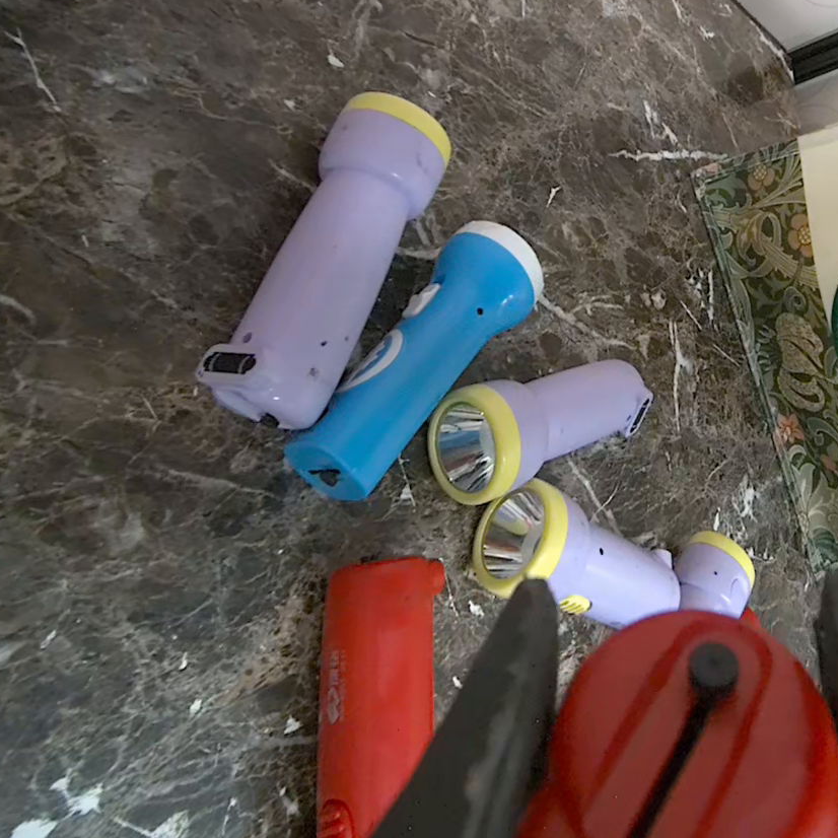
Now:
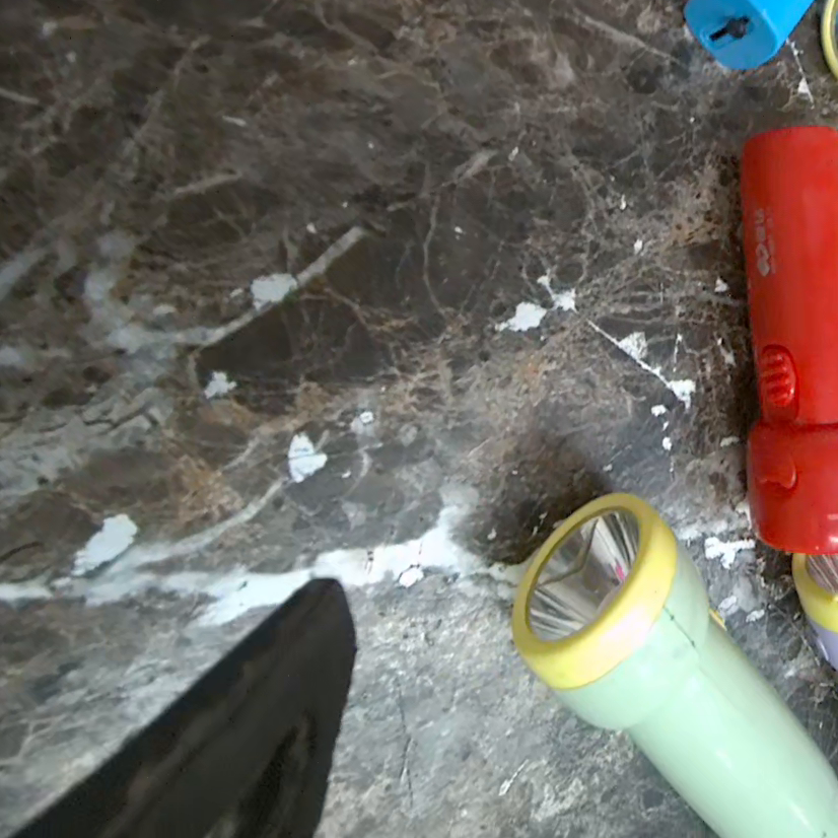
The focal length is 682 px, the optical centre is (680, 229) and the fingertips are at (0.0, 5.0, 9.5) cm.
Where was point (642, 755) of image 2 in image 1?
out of view
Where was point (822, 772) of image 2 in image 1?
out of view
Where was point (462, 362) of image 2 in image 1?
out of view
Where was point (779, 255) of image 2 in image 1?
[349, 700]
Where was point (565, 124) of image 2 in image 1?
[124, 590]
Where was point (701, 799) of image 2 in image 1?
out of view
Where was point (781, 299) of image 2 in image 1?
[347, 748]
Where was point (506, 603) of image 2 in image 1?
out of view
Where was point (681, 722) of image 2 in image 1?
out of view
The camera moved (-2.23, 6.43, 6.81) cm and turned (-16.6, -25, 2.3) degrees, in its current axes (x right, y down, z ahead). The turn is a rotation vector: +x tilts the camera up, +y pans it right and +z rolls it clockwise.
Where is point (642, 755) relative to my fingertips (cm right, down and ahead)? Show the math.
In image 1: out of view, so can't triangulate
Estimated depth ≈ 20.6 cm
Right of the camera ≈ -1.2 cm
Down from the camera ≈ 14.9 cm
From the fingertips = (right, down, depth) − fingertips = (-1.2, 14.9, 20.6) − (0.0, 5.0, 9.5) = (-1.2, 9.9, 11.1) cm
If I closed now, would that point be between the fingertips? no
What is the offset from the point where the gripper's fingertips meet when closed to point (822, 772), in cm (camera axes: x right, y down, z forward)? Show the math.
In image 1: out of view, so can't triangulate
Estimated depth ≈ 19.9 cm
Right of the camera ≈ 4.1 cm
Down from the camera ≈ 14.9 cm
From the fingertips = (right, down, depth) − fingertips = (4.1, 14.9, 19.9) − (0.0, 5.0, 9.5) = (4.1, 9.9, 10.4) cm
If I closed now, would that point be between the fingertips? no
